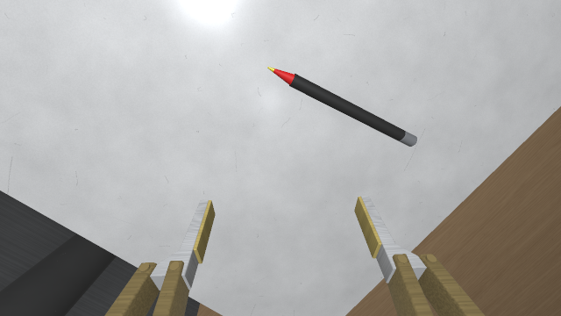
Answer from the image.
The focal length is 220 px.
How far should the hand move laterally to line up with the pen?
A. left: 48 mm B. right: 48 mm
B
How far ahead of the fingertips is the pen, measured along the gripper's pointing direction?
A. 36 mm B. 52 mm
B
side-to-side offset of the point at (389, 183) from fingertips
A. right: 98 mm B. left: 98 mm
A
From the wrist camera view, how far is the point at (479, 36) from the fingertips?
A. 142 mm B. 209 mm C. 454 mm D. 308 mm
B
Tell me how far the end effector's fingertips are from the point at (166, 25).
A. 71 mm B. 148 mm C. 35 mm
B
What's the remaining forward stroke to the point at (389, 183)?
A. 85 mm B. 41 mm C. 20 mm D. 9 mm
B
